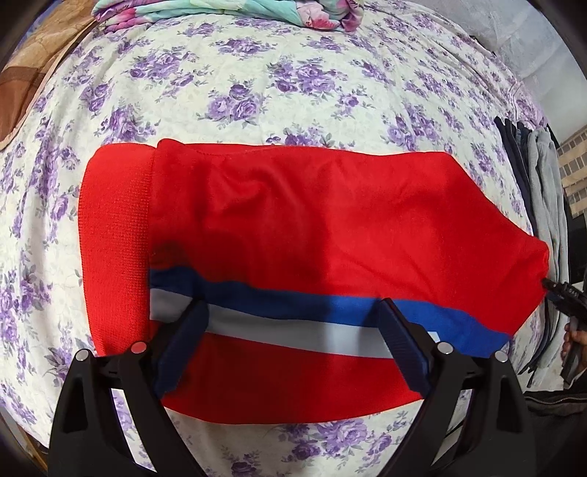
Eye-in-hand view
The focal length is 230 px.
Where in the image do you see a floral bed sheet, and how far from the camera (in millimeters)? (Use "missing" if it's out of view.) column 256, row 73, 167 mm
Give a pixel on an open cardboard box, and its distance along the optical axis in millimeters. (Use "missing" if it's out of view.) missing
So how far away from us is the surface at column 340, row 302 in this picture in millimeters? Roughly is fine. 118
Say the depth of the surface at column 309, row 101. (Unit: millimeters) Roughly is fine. 169
